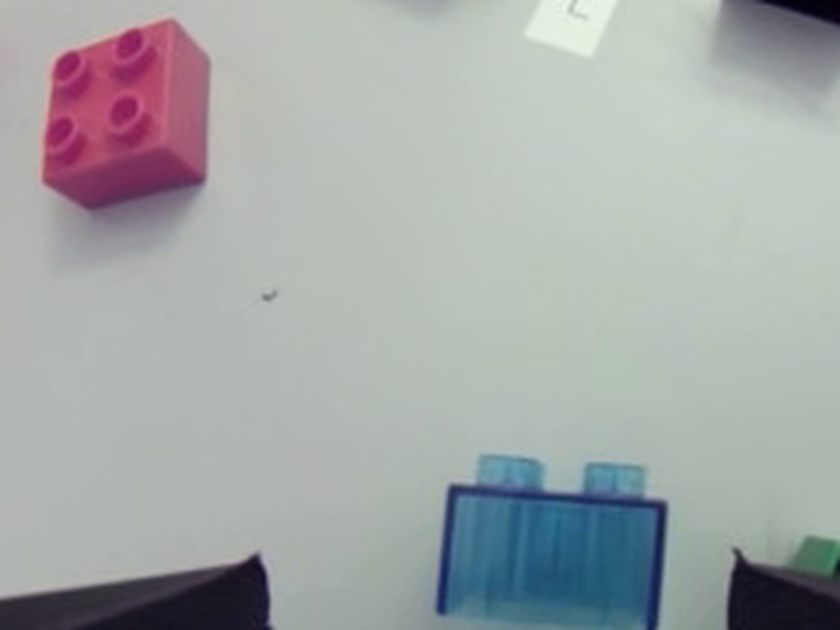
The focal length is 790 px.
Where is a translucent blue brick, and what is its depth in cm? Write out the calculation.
Location: (554, 547)
Edges: (441, 535), (664, 552)
Size in the image = √((664 - 441)² + (552 - 535)²) = 224 px
True size ≈ 3.1 cm
Depth = focal length · true size / size in the image = 790 · 3.1 / 224 = 10.9 cm
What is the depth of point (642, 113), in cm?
14.8
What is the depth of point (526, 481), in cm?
11.7
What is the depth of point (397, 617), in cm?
14.0
